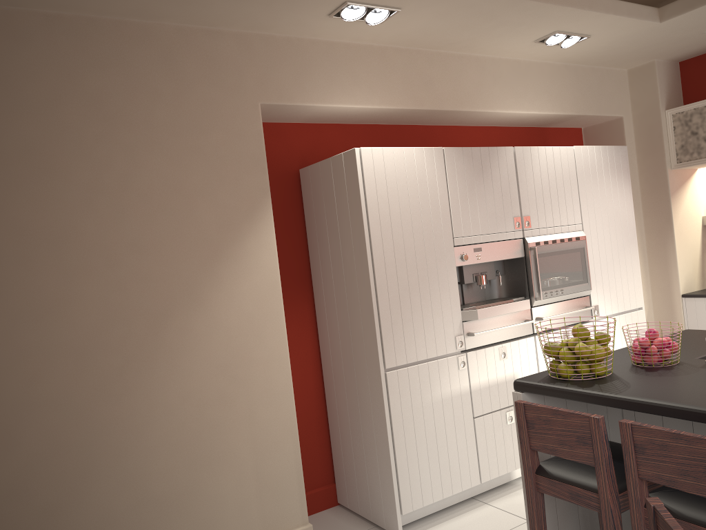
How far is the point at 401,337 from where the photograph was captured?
3.58 metres

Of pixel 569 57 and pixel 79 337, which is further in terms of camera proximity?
pixel 569 57

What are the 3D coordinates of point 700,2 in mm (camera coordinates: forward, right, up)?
(3975, 2257, 1682)

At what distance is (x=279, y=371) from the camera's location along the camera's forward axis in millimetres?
3495

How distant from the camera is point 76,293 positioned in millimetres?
2955

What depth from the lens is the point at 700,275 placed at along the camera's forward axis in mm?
5343

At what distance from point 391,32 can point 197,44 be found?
1195 mm

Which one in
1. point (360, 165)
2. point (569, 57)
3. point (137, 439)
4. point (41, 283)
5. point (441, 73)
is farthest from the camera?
point (569, 57)

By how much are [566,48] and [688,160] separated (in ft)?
4.93

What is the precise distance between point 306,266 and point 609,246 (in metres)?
2.33

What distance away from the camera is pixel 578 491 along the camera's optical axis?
7.27ft

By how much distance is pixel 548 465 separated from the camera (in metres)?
2.38

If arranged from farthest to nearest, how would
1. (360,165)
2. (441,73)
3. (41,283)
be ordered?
(441,73) → (360,165) → (41,283)

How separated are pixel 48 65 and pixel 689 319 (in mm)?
5031

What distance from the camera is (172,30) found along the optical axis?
3.27 metres

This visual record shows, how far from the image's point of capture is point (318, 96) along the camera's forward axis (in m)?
3.72

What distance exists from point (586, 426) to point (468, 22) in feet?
8.58

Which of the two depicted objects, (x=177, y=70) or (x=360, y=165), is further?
(x=360, y=165)

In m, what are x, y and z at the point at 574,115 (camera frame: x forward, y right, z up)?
(5.02, 1.82, 1.20)

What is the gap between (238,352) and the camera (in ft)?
11.1

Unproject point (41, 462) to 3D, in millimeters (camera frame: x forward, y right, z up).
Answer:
(2841, -1450, -935)

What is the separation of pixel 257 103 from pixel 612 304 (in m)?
3.02

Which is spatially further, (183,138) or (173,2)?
(183,138)
